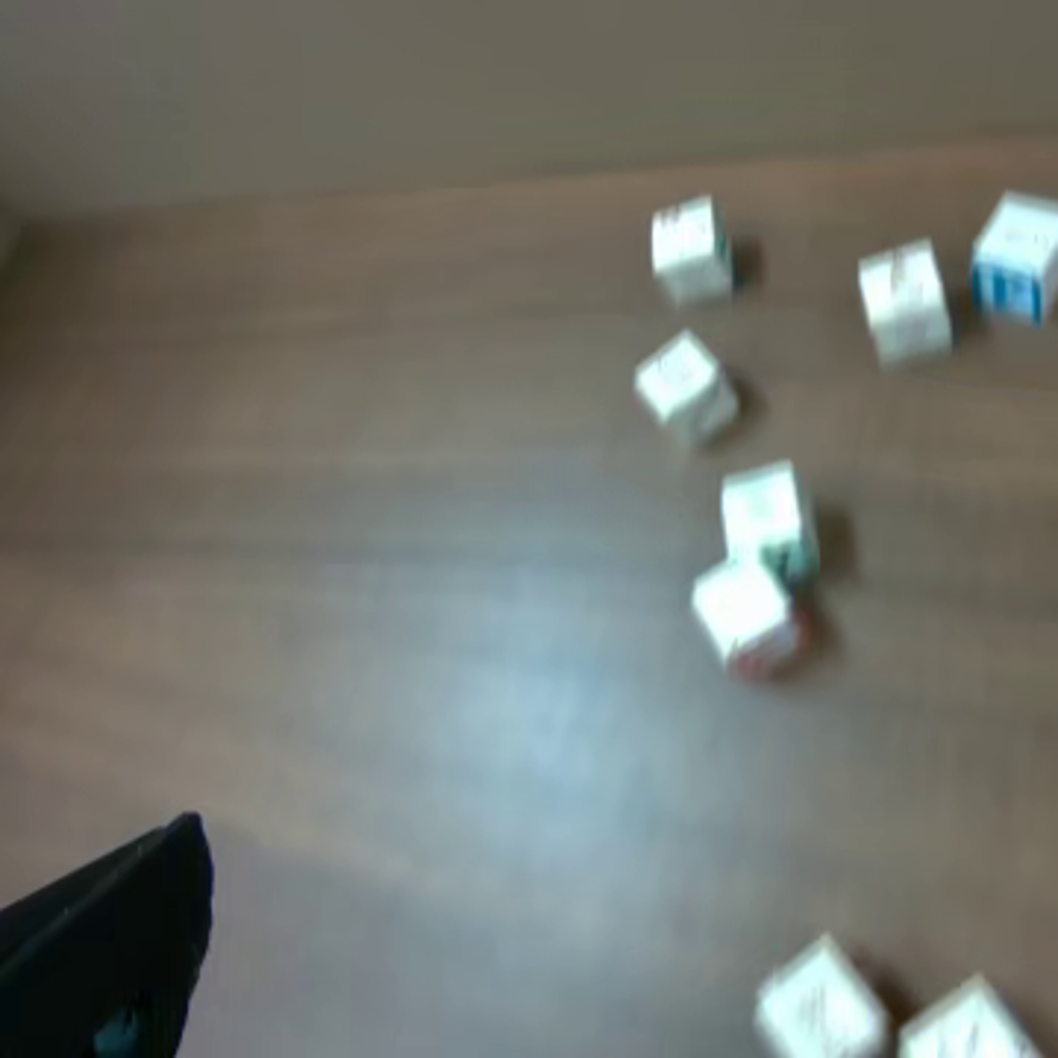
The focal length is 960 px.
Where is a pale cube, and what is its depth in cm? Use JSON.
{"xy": [903, 295], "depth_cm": 38.6}
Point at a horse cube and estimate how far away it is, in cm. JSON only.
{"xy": [695, 268], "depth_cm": 44.4}
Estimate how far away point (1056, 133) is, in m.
0.426
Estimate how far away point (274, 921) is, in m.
0.404
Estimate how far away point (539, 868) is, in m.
0.370
